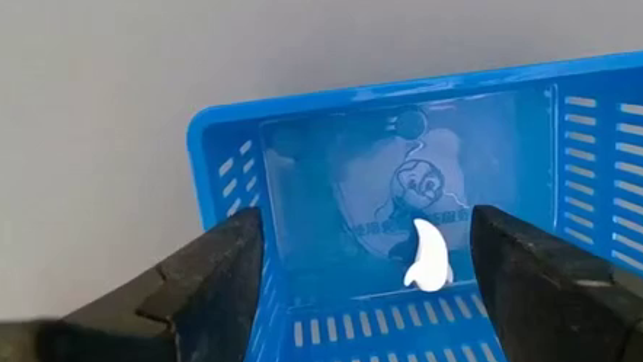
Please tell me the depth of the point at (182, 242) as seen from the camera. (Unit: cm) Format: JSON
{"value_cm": 19.7}
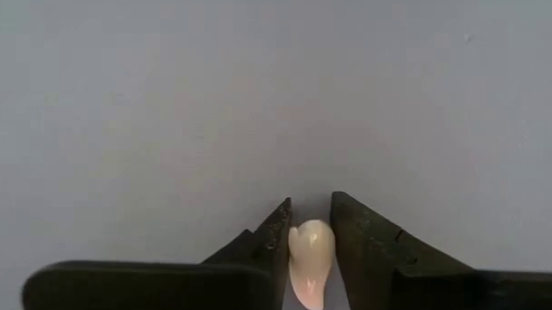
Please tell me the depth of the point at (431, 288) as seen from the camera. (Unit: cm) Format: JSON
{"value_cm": 4.6}
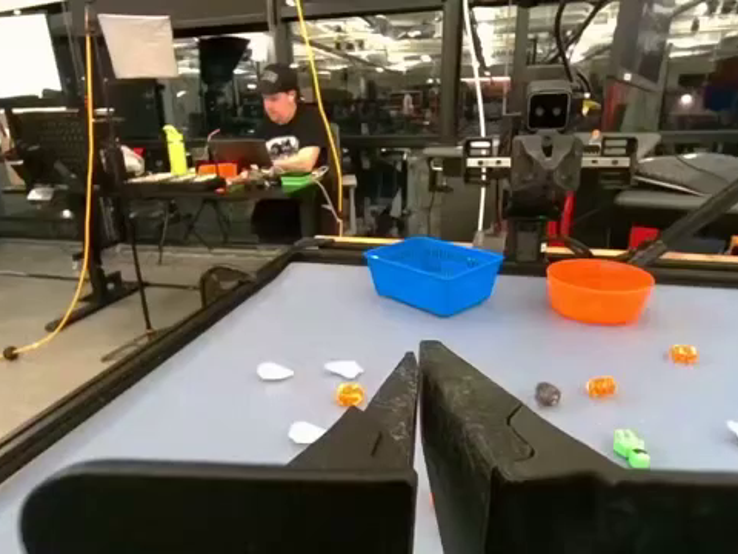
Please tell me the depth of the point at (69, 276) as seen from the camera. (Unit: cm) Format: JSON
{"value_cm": 323.8}
